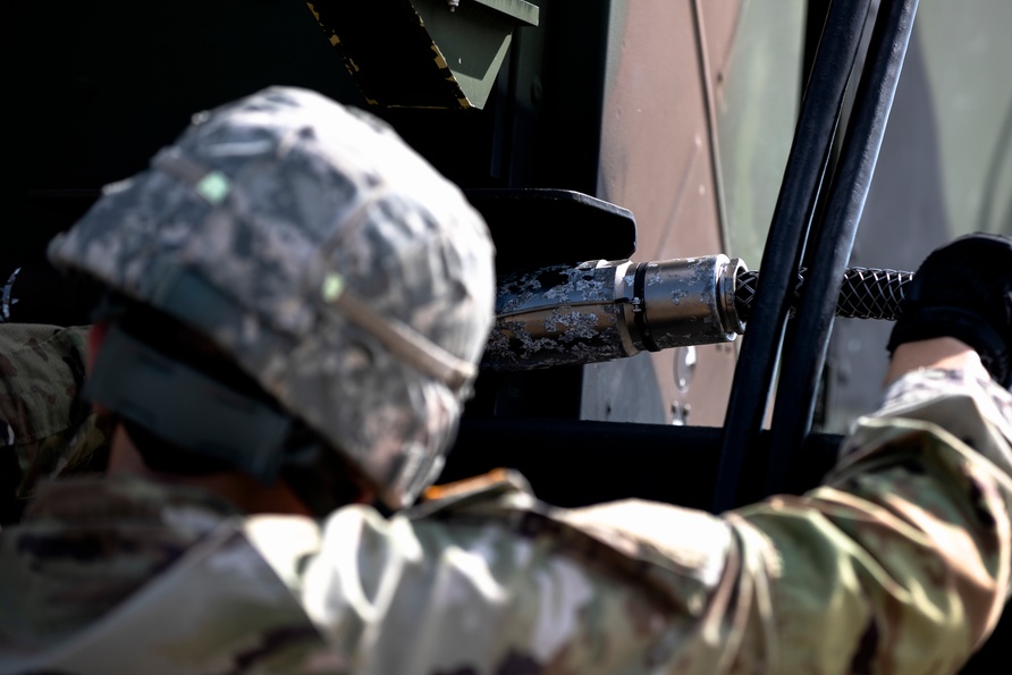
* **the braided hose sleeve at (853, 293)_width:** 4 centimetres.
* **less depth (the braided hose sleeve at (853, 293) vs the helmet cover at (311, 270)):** The helmet cover.
